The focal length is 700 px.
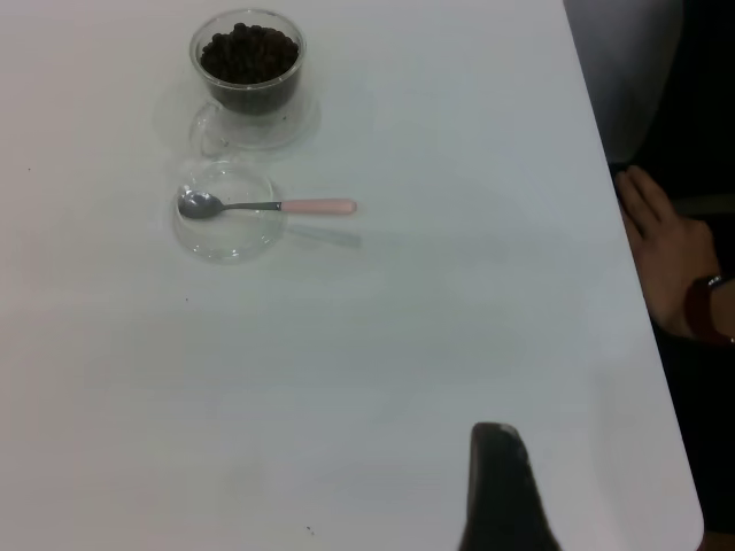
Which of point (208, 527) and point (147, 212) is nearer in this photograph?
point (208, 527)

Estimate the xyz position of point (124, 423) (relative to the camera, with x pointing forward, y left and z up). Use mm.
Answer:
(462, 156, -93)

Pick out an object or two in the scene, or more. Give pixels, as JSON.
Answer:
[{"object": "dark wristband", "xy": [701, 311]}]

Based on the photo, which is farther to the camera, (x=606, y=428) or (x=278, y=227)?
(x=278, y=227)

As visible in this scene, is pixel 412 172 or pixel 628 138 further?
pixel 628 138

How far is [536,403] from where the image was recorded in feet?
1.579

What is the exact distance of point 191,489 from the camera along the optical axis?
444mm

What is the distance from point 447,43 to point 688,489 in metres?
0.419

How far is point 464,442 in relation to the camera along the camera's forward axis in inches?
18.37

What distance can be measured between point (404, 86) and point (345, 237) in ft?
0.537

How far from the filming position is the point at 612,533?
444 mm

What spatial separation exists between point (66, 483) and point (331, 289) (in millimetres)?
216

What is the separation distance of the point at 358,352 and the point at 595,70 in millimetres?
726

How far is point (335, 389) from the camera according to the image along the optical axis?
47.9cm

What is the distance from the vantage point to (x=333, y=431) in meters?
0.466

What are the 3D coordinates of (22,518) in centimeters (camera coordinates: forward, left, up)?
(43.2, 20.8, -14.5)

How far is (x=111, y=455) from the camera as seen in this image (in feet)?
1.484

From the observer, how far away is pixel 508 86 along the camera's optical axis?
618mm
